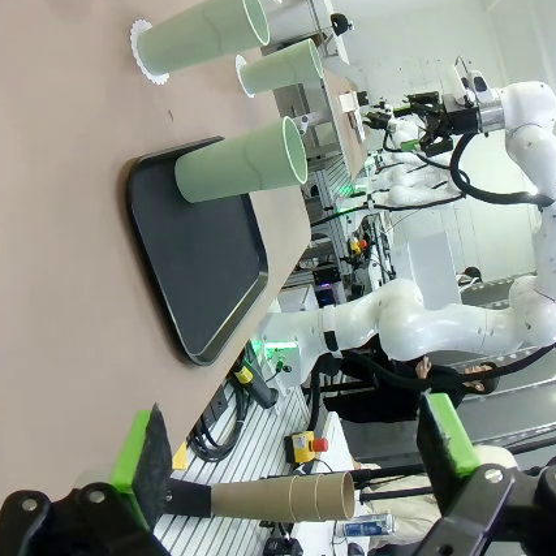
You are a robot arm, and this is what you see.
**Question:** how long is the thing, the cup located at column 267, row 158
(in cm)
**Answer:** 17.1 centimetres

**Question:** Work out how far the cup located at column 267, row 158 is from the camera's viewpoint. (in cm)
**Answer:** 54.9 centimetres

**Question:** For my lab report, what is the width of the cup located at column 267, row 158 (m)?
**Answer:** 0.070 metres

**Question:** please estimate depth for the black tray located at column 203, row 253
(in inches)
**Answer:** 24.9 inches

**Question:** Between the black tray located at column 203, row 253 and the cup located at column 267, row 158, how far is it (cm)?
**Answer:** 16.8 centimetres

